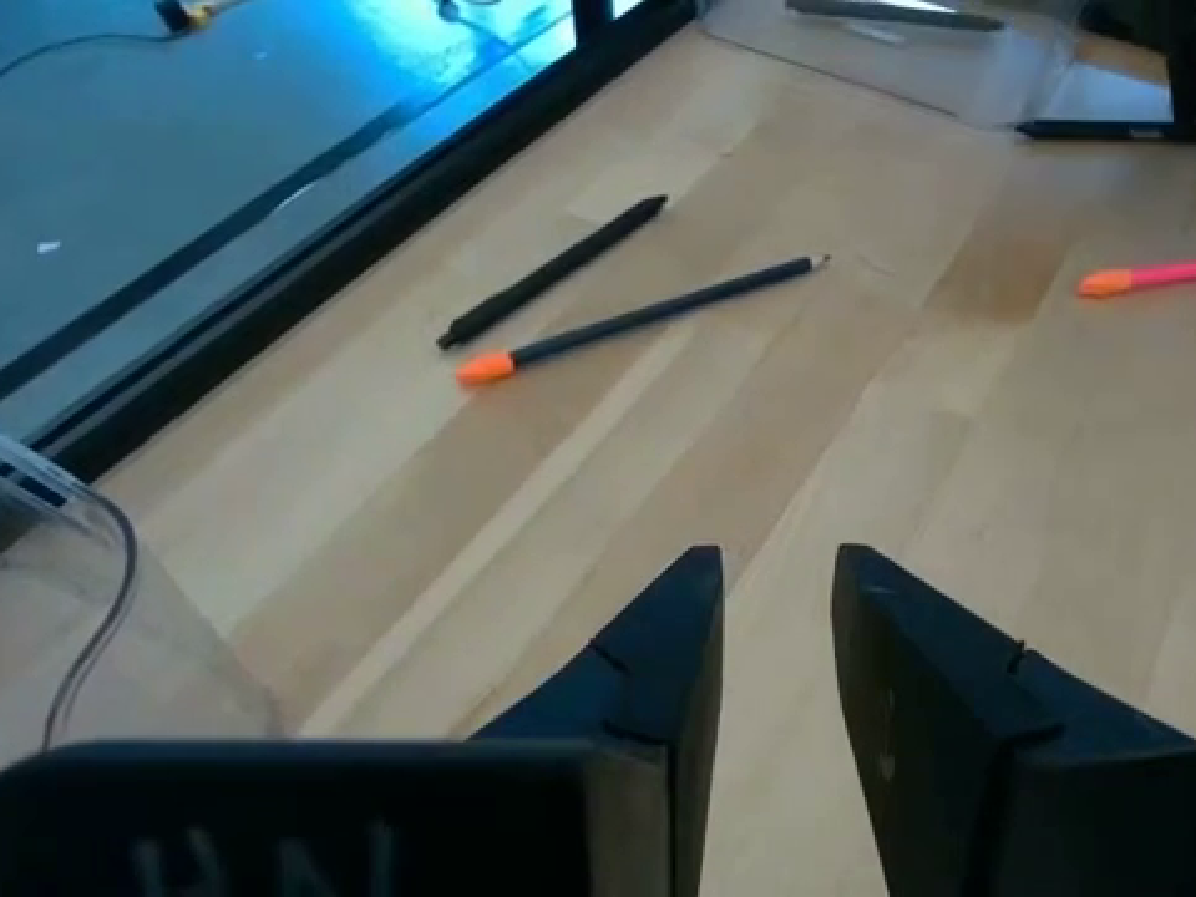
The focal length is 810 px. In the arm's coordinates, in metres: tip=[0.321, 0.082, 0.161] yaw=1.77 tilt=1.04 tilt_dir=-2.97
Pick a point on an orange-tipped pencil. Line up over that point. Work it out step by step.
Orange-tipped pencil: pixel (1112, 282)
Where the gripper would land: (710, 879)
Gap right in the image ≈ 0.194 m
Gap up in the image ≈ 0.257 m
Image right, in the arm's axes = (cos(yaw), sin(yaw)) = (cos(1.77), sin(1.77)) = (-0.198, 0.980)
Image up, in the arm's axes = (-sin(yaw), cos(yaw)) = (-0.980, -0.198)
Move = gap right × image right + gap up × image up = 0.194 × (-0.198, 0.980) + 0.257 × (-0.980, -0.198) = (-0.290, 0.139) m
Goal = tip + move = (0.321, 0.082) + (-0.290, 0.139) = (0.031, 0.221) m
Length of the move = √((-0.290)² + 0.139²) = 0.322 m
Lined up before moving (within 0.02 m)? 0.322 ≥ 0.02, so no
